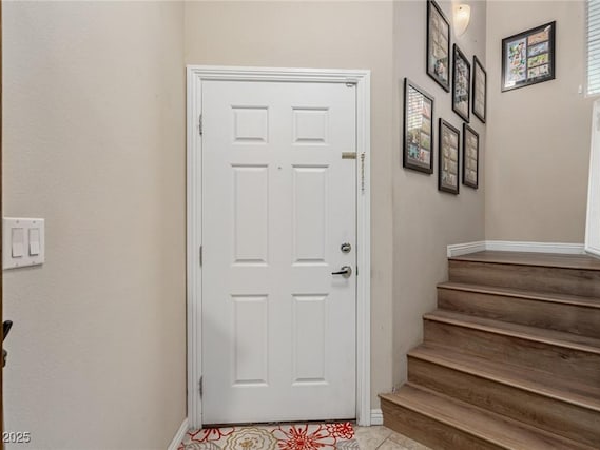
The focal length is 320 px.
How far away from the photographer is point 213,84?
74.3 inches

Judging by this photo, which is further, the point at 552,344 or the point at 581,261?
the point at 581,261

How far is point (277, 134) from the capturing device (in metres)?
1.90

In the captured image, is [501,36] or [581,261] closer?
[581,261]

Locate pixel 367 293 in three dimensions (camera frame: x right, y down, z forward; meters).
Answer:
(0.41, 0.41, 1.93)

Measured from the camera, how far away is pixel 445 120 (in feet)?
8.50

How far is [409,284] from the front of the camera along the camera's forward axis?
6.95 feet

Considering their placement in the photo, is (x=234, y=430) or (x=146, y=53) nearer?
(x=146, y=53)

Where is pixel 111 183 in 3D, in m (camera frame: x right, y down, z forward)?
(-0.70, -0.15, 1.21)

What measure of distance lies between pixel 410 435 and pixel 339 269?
100 centimetres

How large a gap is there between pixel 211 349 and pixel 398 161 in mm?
1589

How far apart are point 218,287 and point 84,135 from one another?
3.57 ft

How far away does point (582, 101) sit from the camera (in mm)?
3020

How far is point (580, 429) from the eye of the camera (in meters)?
1.49

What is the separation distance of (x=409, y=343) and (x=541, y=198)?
92.4 inches

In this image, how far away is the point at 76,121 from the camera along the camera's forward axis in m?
1.02

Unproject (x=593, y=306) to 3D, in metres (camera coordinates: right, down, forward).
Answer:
(1.68, 0.47, 1.81)

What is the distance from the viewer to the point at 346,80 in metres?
1.91

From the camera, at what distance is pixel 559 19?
3.12 m

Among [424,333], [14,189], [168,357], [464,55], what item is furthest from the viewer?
[464,55]

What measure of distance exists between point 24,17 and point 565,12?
14.0ft

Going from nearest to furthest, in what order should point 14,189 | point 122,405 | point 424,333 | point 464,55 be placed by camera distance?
point 14,189 → point 122,405 → point 424,333 → point 464,55

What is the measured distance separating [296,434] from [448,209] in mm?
2032
